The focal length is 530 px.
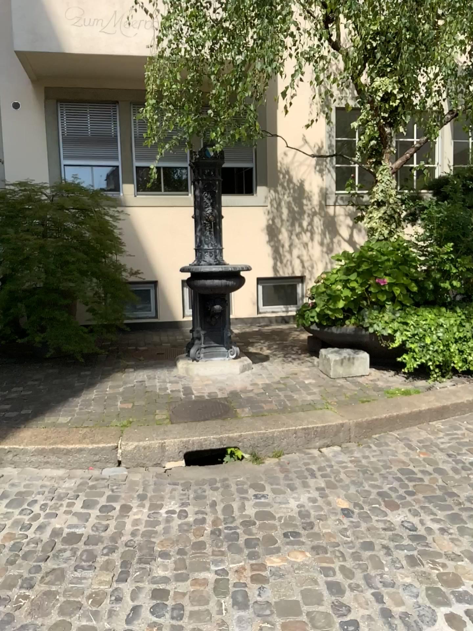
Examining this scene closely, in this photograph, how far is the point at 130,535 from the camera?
2.50m

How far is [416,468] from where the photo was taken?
125 inches

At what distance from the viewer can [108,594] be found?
2.06 m

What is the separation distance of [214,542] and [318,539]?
0.48m

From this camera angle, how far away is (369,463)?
10.9ft

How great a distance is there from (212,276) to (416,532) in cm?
275

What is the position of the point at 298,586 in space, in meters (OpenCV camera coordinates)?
(0.24, 1.08, 2.08)

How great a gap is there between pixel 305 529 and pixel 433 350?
2.59 m

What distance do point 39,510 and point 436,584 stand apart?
193 centimetres

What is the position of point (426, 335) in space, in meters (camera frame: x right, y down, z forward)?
(1.65, 0.19, 4.61)

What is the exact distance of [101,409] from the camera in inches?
164

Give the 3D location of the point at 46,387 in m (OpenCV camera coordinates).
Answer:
(-1.67, 0.64, 4.61)

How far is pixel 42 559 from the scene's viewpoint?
229 cm

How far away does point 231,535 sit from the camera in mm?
2488

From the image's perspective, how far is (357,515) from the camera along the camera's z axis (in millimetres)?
2637

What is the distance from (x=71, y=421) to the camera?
12.9 feet
